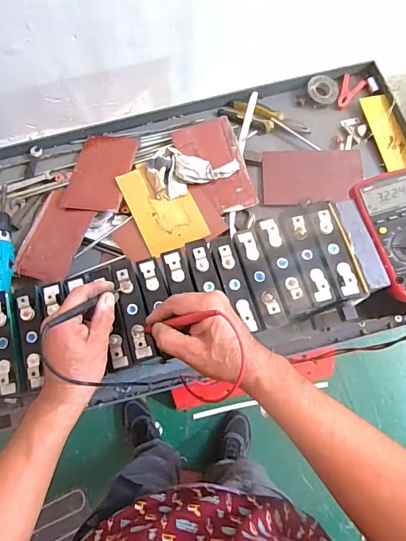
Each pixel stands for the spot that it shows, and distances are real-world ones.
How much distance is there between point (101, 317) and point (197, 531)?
22.1 centimetres

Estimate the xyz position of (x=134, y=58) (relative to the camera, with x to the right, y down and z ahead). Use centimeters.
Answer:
(-23.2, -71.5, 123.1)

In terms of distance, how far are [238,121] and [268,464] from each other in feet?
3.461

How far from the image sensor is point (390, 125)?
897 mm

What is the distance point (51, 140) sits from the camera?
0.869 m

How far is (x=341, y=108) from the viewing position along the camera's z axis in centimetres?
92.0

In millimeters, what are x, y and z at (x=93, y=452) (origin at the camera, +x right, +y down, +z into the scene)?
(-375, 613, 1309)

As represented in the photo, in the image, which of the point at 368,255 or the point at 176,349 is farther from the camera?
the point at 368,255

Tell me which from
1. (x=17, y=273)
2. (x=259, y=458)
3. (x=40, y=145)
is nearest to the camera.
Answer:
(x=17, y=273)

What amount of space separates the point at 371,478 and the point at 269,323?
19.3 centimetres

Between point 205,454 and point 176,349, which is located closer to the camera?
point 176,349

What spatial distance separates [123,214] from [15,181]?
0.917 ft

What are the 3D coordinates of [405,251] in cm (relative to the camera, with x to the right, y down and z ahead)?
(26.5, -2.7, 52.9)

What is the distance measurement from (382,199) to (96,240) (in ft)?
1.736

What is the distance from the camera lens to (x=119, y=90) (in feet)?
4.441

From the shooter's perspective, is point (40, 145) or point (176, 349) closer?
point (176, 349)

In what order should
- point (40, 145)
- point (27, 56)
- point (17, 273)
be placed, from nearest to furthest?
point (17, 273)
point (40, 145)
point (27, 56)

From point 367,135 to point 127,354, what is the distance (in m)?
0.760

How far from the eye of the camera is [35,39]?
1.062 metres

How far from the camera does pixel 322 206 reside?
539 mm

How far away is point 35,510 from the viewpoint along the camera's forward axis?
35.9 centimetres

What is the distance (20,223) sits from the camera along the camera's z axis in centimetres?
82.6

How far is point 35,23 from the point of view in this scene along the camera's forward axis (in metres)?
1.017
